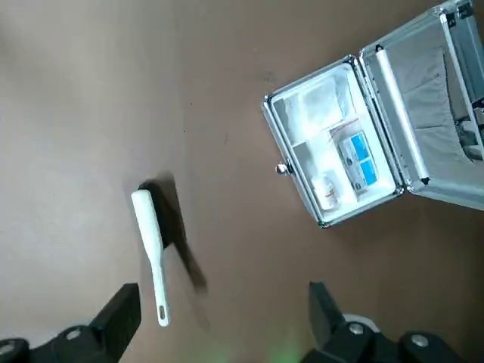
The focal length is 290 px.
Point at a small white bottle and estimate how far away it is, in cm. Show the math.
Position in the image: (325, 190)
Endpoints: (320, 177), (331, 209)
Apparent size = √((331 − 320)² + (209 − 177)²) = 34 px
Real size ≈ 5.8 cm
Depth = focal length × real size ÷ apparent size = 290 × 5.8 ÷ 34 = 49.5 cm
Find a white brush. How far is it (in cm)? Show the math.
Position in the image: (141, 198)
Endpoints: (140, 189), (169, 322)
Apparent size = √((169 − 140)² + (322 − 189)²) = 136 px
Real size ≈ 27.5 cm
Depth = focal length × real size ÷ apparent size = 290 × 27.5 ÷ 136 = 58.6 cm
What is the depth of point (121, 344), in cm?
12.1
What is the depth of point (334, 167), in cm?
51.7
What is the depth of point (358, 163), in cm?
51.7
